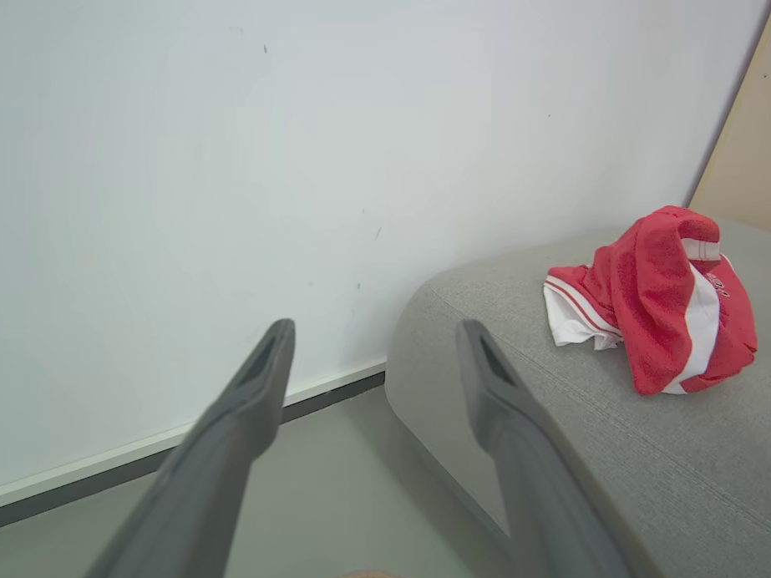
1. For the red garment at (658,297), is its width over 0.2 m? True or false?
false
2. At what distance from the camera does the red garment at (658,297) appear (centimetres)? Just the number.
39.7
